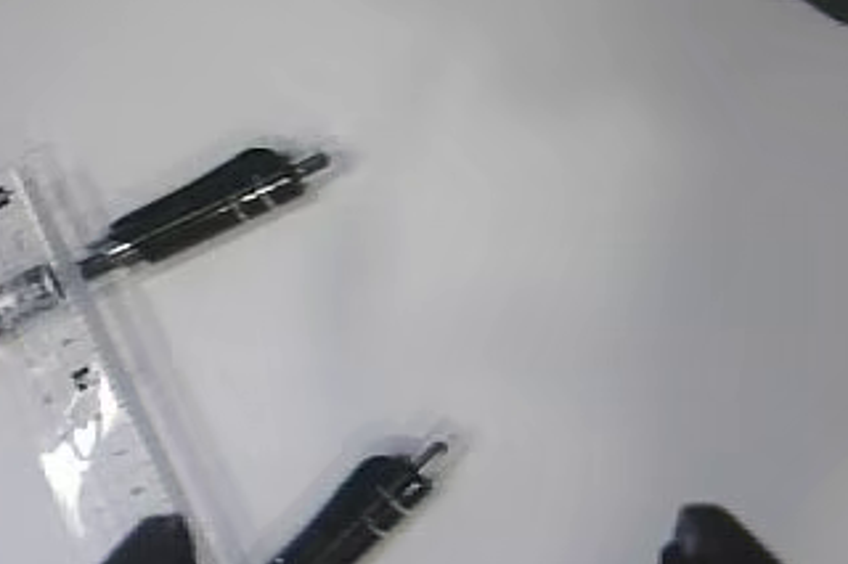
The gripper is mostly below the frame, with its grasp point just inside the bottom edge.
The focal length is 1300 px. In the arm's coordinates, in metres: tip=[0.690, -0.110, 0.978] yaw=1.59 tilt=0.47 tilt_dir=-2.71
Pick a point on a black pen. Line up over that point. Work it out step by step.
Black pen: at (258, 181)
Going straight down, the gripper lands at: (561, 383)
Offset right in the image ≈ -0.072 m
Offset up in the image ≈ 0.048 m
Image right, in the arm's axes = (cos(yaw), sin(yaw)) = (cos(1.59), sin(1.59)) = (-0.019, 1.000)
Image up, in the arm's axes = (-sin(yaw), cos(yaw)) = (-1.000, -0.019)
Move = offset right * image right + offset up * image up = -0.072 * (-0.019, 1.000) + 0.048 * (-1.000, -0.019) = (-0.047, -0.073) m
New position = tip + move = (0.690, -0.110) + (-0.047, -0.073) = (0.643, -0.183) m
Length of the move = sqrt((-0.047)^2 + (-0.073)^2) = 0.087 m
Lined up already (within 0.02 m)? 0.087 >= 0.02, so no
